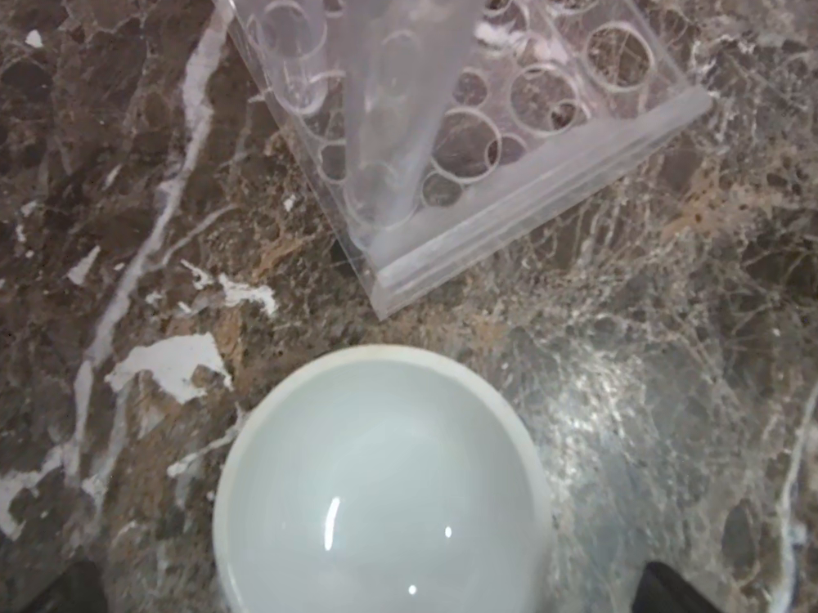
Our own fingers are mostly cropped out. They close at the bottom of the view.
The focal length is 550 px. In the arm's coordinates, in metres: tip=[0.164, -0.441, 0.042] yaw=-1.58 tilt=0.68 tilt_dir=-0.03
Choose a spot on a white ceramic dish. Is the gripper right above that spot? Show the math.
White ceramic dish: pixel (382, 534)
Going straight down, the gripper lands at: (358, 565)
Offset right in the picture ≈ 0.005 m
Offset up in the picture ≈ 0.006 m
Picture right, in the arm's axes = (cos(yaw), sin(yaw)) = (cos(-1.58), sin(-1.58)) = (-0.009, -1.000)
Picture up, in the arm's axes = (-sin(yaw), cos(yaw)) = (1.000, -0.009)
Move = offset right × picture right + offset up × picture up = 0.005 × (-0.009, -1.000) + 0.006 × (1.000, -0.009) = (0.006, -0.005) m
Goal = tip + move = (0.164, -0.441) + (0.006, -0.005) = (0.170, -0.446) m
Distance to move = √(0.006² + (-0.005)²) = 0.008 m
Lined up (within 0.02 m)? 0.008 < 0.02, so yes
